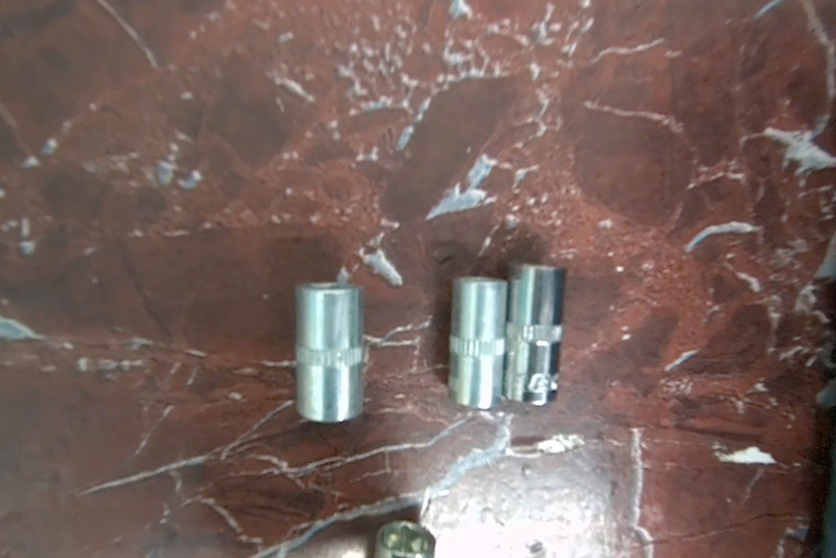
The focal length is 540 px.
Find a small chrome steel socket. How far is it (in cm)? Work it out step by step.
Location: (328, 355)
Opposite edges: (330, 283), (330, 422)
Span in pixels = 422 - 283 = 139 px
Physical span ≈ 2.4 cm
Depth = focal length * physical span / span in pixels = 540 * 2.4 / 139 = 9.3 cm
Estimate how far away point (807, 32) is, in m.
0.12
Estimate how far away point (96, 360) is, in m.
0.10
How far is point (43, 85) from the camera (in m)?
0.10
